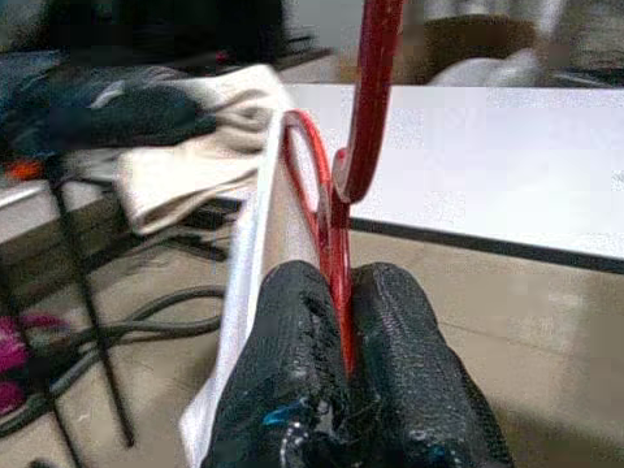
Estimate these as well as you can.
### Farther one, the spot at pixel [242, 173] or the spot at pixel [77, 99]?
The spot at pixel [242, 173].

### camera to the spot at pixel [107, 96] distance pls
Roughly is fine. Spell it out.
Two hundred fifteen millimetres.

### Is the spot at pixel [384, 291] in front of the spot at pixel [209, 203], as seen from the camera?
Yes.

